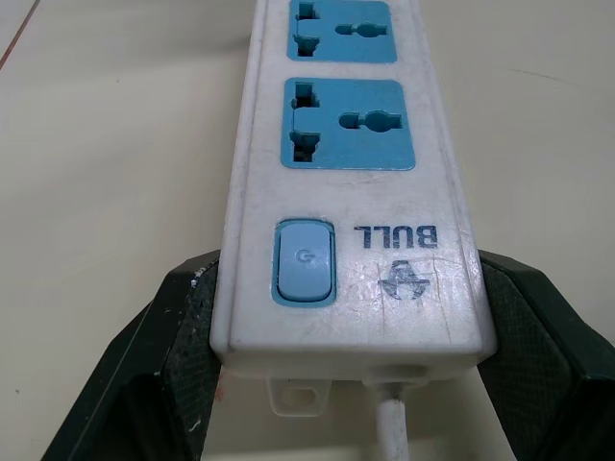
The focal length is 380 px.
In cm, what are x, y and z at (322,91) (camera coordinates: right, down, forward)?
(0.4, -3.8, 10.3)

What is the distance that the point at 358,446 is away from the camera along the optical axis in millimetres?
90

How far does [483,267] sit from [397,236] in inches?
0.76

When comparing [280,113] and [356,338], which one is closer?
[356,338]

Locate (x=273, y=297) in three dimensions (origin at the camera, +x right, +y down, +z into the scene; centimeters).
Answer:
(-0.7, 1.3, 7.4)

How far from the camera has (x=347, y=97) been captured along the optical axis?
4.03 inches

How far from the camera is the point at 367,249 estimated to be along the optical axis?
0.08 metres

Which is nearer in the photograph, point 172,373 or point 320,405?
point 172,373

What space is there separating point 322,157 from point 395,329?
0.04m

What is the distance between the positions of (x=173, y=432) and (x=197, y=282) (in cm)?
2.6

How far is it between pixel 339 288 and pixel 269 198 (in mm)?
26

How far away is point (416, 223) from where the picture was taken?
0.273 feet

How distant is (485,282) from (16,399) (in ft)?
0.39

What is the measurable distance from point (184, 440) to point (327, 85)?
0.09 metres

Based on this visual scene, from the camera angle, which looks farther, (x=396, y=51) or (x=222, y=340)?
(x=396, y=51)

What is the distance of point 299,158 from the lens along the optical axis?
0.10m

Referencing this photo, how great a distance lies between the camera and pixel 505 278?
0.237 ft

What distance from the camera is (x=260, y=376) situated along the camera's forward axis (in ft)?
0.27

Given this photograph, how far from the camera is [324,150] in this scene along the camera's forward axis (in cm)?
9.4

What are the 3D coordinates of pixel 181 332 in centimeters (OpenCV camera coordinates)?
(-2.1, 1.7, 6.3)

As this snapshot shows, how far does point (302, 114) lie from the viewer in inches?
3.90
